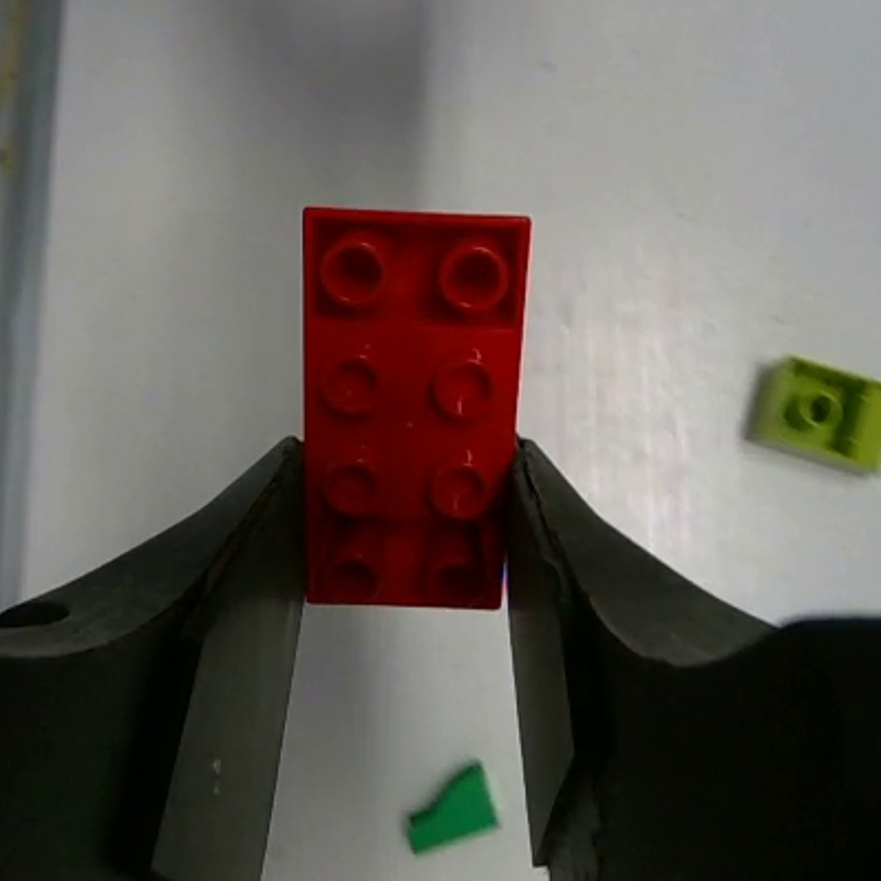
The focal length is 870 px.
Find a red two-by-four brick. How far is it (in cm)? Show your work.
Location: (414, 296)
Endpoints: (305, 404), (514, 412)
Size in pixels = √((514 - 305)² + (412 - 404)²) = 209 px
True size ≈ 3.1 cm
Distance from the camera = focal length × true size / size in pixels = 870 × 3.1 / 209 = 12.9 cm
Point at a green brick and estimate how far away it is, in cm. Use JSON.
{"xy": [826, 416], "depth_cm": 31.4}
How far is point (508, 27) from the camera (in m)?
0.358
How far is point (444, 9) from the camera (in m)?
0.360
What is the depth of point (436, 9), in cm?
36.0
